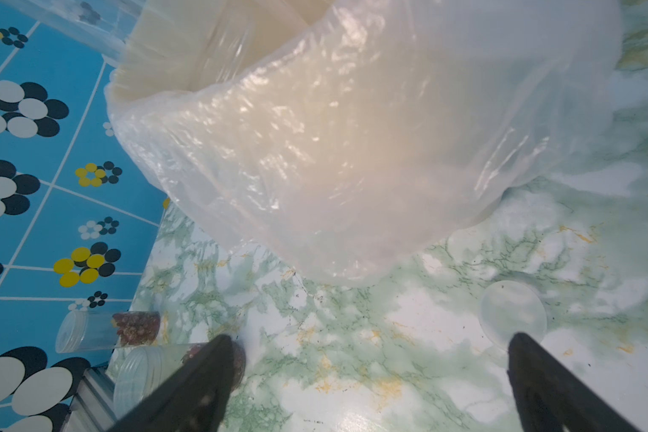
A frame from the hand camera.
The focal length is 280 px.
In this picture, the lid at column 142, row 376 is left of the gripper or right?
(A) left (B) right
(A) left
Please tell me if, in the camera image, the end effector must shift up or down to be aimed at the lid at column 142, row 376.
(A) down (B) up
(A) down
